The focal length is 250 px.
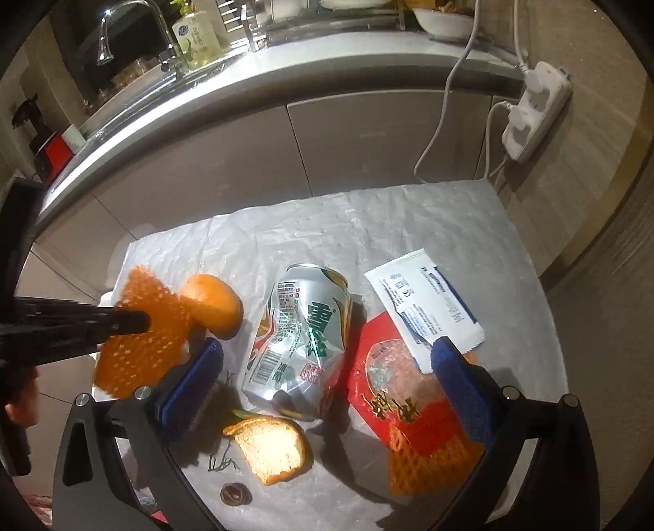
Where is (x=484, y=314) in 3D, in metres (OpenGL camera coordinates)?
(0.146, -0.041, -0.197)

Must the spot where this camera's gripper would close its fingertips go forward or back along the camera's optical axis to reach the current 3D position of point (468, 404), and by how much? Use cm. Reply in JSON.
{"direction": "back", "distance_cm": 5.8}

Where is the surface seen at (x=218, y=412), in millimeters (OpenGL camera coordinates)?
(-100, -133, -192)

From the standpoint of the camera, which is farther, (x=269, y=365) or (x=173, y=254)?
(x=173, y=254)

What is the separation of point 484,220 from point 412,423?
0.232 meters

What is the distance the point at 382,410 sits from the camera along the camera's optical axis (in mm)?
155

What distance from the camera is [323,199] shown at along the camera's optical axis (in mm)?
302

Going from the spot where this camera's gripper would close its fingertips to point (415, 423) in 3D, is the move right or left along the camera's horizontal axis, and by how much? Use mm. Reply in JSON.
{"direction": "right", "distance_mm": 59}

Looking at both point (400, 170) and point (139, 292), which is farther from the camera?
point (400, 170)

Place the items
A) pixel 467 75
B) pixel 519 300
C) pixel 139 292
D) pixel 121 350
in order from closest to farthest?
pixel 121 350
pixel 139 292
pixel 519 300
pixel 467 75

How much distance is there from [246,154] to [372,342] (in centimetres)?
31.5

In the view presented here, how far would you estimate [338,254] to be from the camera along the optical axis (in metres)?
0.258

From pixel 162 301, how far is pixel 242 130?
251 millimetres

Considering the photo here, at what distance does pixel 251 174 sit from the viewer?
1.218 feet

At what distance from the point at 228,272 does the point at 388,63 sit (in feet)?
1.039

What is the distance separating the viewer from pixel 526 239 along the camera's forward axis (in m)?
0.317

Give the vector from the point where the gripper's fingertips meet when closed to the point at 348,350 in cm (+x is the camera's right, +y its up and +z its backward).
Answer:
(1.7, -2.8, -6.5)

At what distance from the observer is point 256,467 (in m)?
0.152

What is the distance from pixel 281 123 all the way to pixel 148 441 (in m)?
0.355

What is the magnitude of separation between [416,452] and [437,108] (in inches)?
15.24

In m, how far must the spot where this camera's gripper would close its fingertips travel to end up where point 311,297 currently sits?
0.048

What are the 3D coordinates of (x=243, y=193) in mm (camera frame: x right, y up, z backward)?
(-142, 131, -406)

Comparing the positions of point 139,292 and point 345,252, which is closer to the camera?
point 139,292

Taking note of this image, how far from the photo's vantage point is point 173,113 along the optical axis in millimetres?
252

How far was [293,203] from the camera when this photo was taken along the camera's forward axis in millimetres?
308

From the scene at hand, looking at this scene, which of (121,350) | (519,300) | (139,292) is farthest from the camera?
(519,300)

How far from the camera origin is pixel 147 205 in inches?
15.70
